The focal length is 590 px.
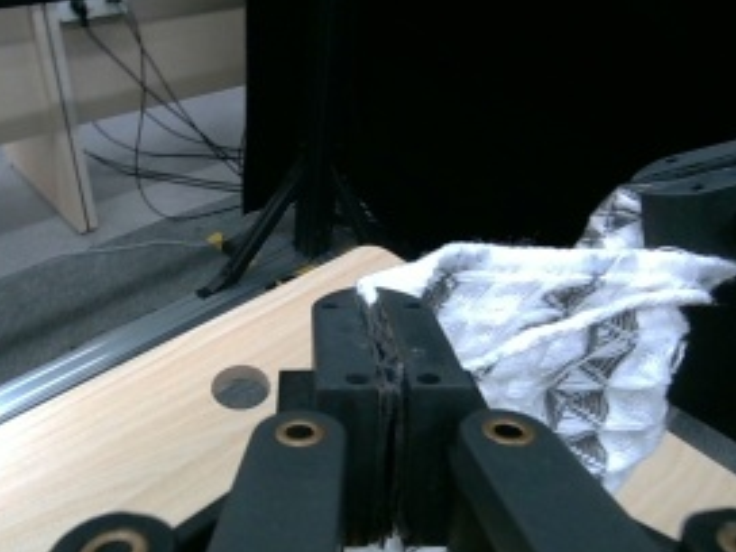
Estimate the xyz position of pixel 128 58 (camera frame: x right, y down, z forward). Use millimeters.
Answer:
(-632, -574, 1512)

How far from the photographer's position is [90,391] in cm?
46.6

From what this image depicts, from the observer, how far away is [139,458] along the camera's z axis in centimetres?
42.3

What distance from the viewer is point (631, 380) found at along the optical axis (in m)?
0.14

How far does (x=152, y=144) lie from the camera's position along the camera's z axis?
6.807ft

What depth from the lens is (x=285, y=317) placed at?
567 mm

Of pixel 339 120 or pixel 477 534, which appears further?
pixel 339 120

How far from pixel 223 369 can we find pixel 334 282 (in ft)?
0.54

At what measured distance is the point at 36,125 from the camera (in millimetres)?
1428

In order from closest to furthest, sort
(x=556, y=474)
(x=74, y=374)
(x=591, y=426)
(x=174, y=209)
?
1. (x=556, y=474)
2. (x=591, y=426)
3. (x=74, y=374)
4. (x=174, y=209)

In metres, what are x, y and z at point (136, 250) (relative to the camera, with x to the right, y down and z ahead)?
(-0.660, -0.074, 1.625)

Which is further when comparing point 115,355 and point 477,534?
point 115,355

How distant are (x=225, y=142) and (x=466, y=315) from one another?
6.972 ft

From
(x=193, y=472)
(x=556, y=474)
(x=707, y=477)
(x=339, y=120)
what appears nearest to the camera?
(x=556, y=474)

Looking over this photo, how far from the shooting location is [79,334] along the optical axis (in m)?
1.36

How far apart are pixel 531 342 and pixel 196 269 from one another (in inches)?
61.43

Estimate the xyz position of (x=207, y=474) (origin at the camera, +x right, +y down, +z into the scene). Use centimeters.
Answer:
(-11.9, 14.7, 42.1)

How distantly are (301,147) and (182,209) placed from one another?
22.41 inches

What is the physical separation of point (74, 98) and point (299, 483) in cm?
166.2

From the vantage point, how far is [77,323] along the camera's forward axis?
1.38 metres

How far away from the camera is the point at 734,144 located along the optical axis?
16.3 cm

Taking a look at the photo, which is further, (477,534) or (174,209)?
(174,209)

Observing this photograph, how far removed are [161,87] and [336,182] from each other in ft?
1.95
